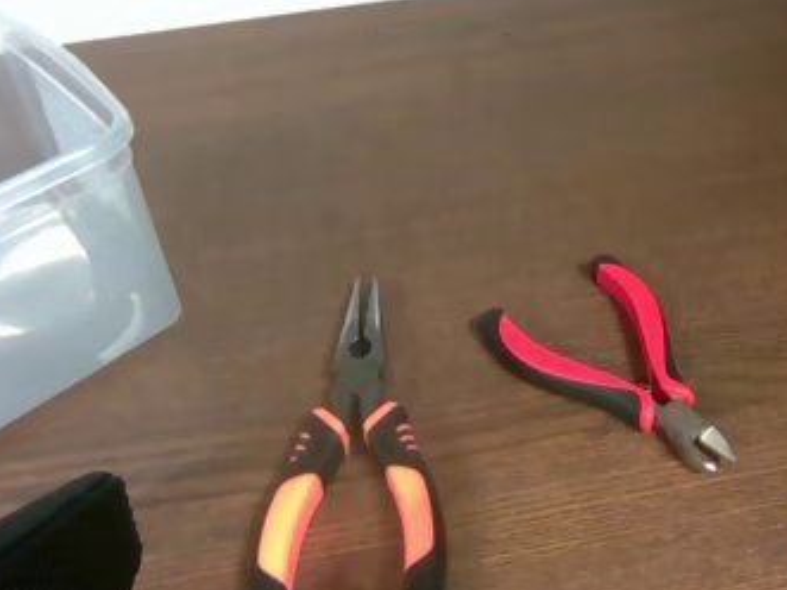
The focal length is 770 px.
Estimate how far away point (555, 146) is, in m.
0.435
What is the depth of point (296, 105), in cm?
48.3
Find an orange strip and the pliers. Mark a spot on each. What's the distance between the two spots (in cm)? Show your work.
Orange strip: at (298, 498), depth ≈ 25.2 cm
Pliers: at (364, 417), depth ≈ 28.1 cm
Gap in the image plane ≈ 2.6 cm
Depth gap = 28.1 - 25.2 = 2.9 cm
Total distance = sqrt(gap in the image plane^2 + depth gap^2) = sqrt(2.6^2 + 2.9^2) = 3.9 cm
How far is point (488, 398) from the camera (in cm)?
30.0
